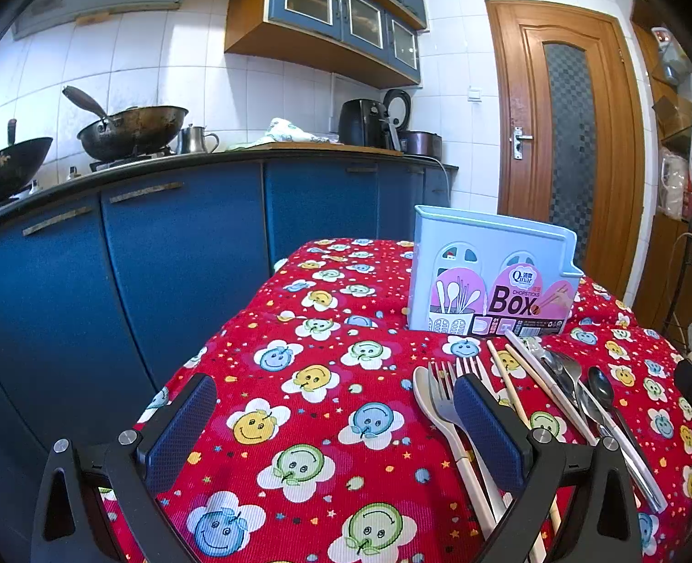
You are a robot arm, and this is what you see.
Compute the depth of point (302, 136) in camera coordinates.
27.4 in
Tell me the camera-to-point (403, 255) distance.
18.8 in
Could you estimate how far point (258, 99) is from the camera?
39.8 in
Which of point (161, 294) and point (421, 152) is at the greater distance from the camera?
point (421, 152)
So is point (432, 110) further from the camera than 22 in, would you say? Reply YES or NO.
YES
